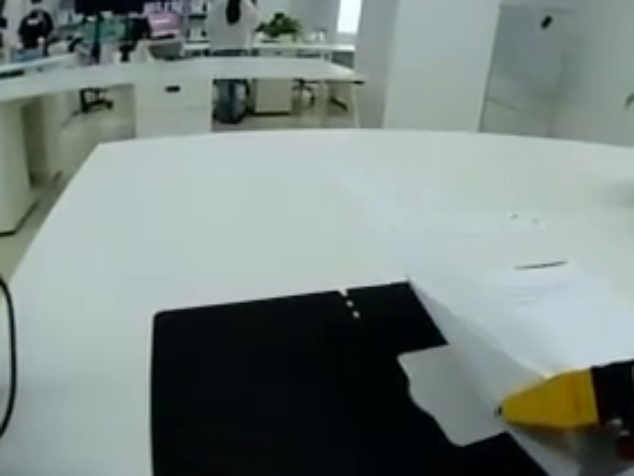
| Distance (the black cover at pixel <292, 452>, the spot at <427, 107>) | 295.5 centimeters. |
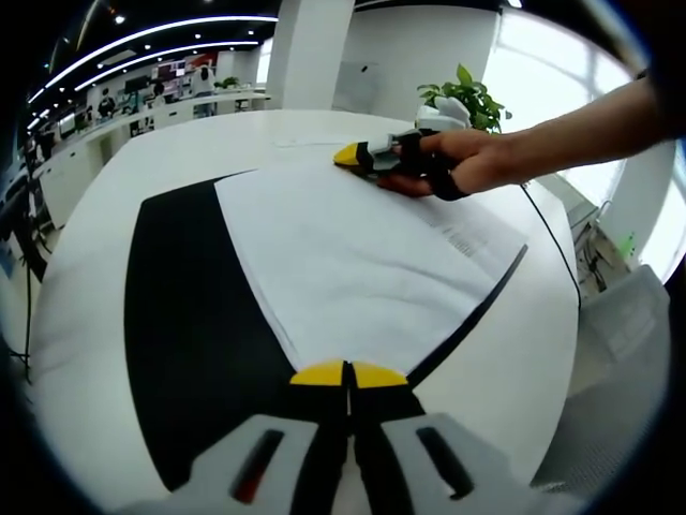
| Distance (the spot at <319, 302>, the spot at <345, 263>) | 4.3 centimeters. |
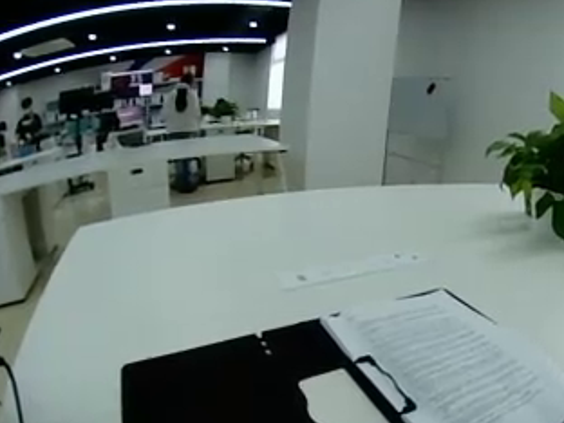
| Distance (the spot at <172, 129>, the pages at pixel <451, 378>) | 456.8 centimeters. |
